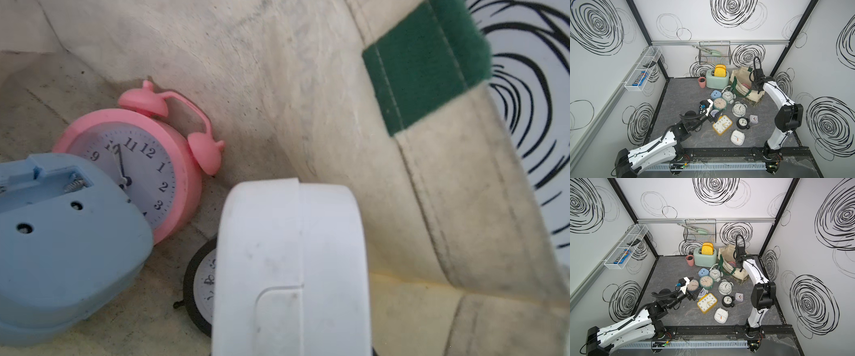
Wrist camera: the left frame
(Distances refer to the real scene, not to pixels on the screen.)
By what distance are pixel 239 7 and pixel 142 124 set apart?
0.108 m

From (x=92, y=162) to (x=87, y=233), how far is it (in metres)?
0.075

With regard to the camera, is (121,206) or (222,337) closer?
(222,337)

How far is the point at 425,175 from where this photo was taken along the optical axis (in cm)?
10.0

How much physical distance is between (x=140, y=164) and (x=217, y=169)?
61mm

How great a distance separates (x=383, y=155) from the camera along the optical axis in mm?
115

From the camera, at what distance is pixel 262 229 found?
2.73 inches

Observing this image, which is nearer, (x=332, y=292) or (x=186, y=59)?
(x=332, y=292)

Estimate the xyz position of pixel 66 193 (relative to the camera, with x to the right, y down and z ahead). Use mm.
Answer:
(-139, 10, 175)

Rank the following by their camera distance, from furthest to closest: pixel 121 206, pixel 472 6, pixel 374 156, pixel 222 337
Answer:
pixel 472 6, pixel 121 206, pixel 374 156, pixel 222 337

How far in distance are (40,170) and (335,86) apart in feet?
0.592

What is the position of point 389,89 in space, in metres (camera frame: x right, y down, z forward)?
(0.043, -0.033, 0.113)

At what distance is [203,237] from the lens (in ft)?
0.866

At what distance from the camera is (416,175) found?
10.3 centimetres

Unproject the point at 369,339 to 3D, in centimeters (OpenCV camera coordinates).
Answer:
(2.1, 3.6, 6.2)

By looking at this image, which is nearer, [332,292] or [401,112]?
[332,292]

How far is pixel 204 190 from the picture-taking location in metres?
0.272

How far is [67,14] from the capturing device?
21.5 cm

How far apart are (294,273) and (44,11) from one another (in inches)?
10.84

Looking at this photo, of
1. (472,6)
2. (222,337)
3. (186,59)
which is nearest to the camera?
(222,337)

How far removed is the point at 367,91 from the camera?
122 mm

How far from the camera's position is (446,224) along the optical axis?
96 millimetres

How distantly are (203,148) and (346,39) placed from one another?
148 millimetres
